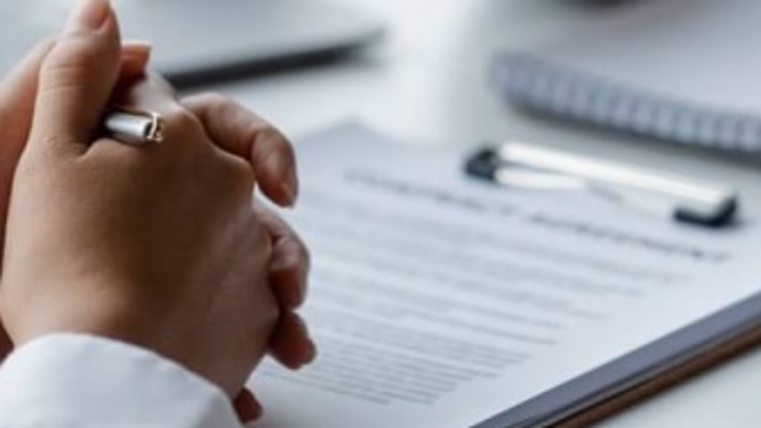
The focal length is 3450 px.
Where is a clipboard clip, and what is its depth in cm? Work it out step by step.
Position in the image: (605, 182)
Edge pixels: (469, 157), (737, 209)
Size in pixels = √((737 − 469)² + (209 − 157)²) = 273 px
Physical size ≈ 9.9 cm
Depth = focal length × physical size ÷ size in pixels = 3450 × 9.9 ÷ 273 = 125.1 cm
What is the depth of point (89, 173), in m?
1.06
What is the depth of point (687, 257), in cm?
119.4
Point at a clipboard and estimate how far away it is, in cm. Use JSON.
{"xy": [610, 399], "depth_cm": 109.9}
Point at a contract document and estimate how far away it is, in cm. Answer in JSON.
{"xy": [499, 320], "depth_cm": 114.0}
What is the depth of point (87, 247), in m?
1.04
